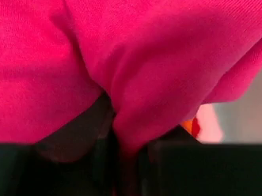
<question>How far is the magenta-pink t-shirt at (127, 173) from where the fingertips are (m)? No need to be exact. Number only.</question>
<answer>0.06</answer>
